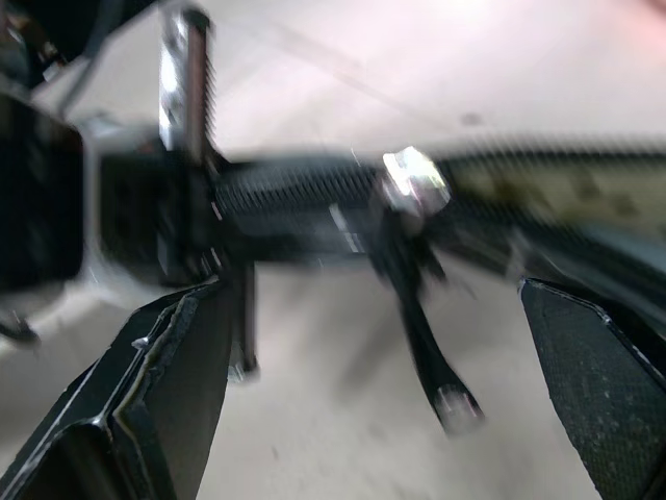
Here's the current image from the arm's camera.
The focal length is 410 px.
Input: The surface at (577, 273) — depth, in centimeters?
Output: About 7.9cm.
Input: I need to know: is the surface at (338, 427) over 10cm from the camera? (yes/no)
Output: Yes
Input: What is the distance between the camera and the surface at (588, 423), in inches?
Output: Roughly 2.9in from the viewpoint.
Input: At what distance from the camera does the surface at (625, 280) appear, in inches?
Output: Depth: 2.9in.
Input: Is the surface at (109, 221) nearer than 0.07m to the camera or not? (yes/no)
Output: No
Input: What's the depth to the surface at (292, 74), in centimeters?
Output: Depth: 35.6cm.
